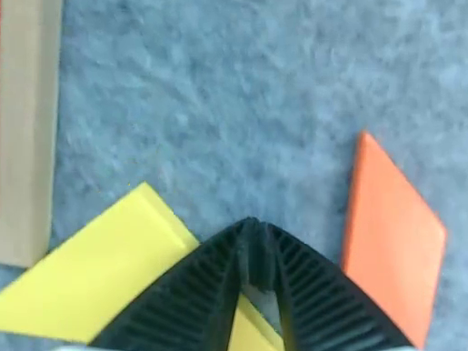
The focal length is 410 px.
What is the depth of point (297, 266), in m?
0.100
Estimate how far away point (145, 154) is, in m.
0.109
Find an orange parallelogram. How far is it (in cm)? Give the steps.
Location: (395, 237)
Edge pixels: (346, 233), (444, 247)
Apparent span = √((444 − 346)² + (247 − 233)²) = 99 px
Actual span ≈ 2.5 cm
Depth = focal length × actual span / apparent span = 410 × 2.5 / 99 = 10.4 cm
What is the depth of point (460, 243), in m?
0.114
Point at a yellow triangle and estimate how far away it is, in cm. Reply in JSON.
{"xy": [64, 299], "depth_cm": 11.0}
